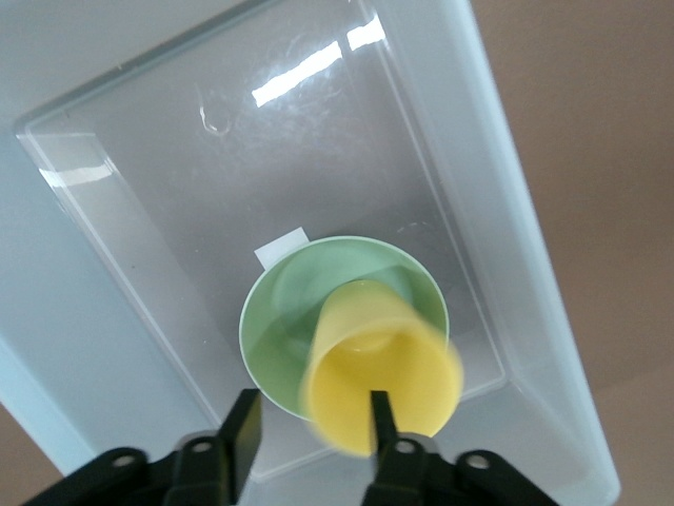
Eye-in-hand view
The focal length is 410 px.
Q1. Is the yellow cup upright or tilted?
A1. Tilted

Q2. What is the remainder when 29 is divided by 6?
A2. Five

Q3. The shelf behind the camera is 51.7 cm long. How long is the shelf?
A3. The shelf is 51.7 cm long.

Q4. Measure how far the bowl seen at (276, 317) and the spot at (467, 88) are from each other. Round it. Say it as you would aloud.
A4. Eighteen centimetres.

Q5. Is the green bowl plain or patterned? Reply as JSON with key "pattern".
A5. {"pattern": "plain"}

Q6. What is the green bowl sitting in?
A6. A translucent plastic bin

